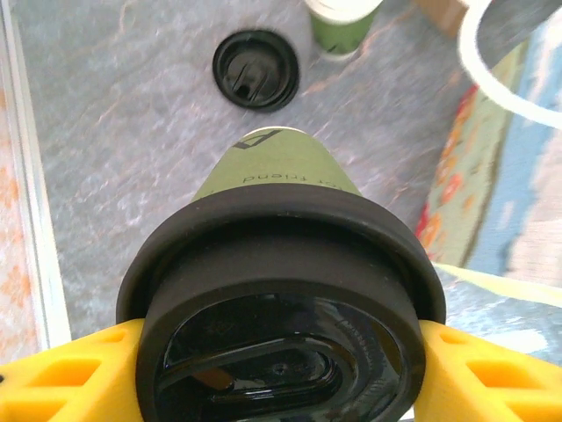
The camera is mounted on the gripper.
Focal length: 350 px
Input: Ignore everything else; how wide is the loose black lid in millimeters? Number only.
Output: 95
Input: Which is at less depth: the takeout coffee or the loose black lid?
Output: takeout coffee
